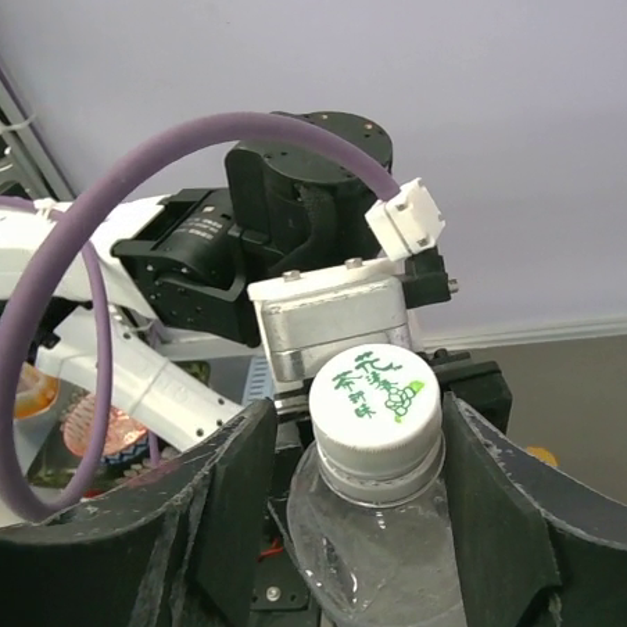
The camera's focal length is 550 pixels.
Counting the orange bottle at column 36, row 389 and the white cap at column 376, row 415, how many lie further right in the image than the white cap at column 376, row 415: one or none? none
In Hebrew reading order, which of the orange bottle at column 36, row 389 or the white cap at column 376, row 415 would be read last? the orange bottle
